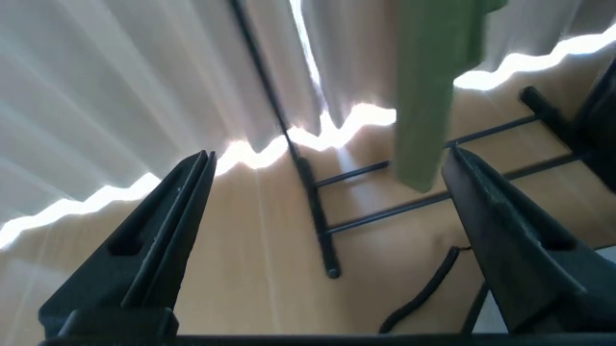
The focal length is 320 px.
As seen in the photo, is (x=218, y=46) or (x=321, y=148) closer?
(x=218, y=46)

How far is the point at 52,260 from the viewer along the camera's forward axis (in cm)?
100.1

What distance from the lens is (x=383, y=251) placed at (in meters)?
0.80

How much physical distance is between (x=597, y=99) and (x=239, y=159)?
3.425 ft

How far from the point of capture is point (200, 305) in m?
0.82

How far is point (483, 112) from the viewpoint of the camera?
95.8 cm

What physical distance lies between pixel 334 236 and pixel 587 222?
61.8 cm

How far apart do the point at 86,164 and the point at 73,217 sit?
0.759 ft

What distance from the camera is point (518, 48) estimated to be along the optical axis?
2.896 ft

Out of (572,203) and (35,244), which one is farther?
(35,244)

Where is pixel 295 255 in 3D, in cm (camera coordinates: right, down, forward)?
(-2.1, 22.4, 84.2)

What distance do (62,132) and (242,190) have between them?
21.39 inches

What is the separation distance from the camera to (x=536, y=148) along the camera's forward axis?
869 millimetres

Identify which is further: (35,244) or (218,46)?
(35,244)

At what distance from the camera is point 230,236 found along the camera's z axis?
36.50 inches

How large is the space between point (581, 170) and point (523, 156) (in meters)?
0.14

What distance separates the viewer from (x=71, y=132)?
892 millimetres

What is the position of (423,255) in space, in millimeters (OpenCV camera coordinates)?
(298, 206, 769)

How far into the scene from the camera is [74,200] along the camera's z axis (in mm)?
1094

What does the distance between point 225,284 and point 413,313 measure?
0.48m

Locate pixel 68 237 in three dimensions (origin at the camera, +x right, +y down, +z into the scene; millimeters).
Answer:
(-800, 222, 1043)
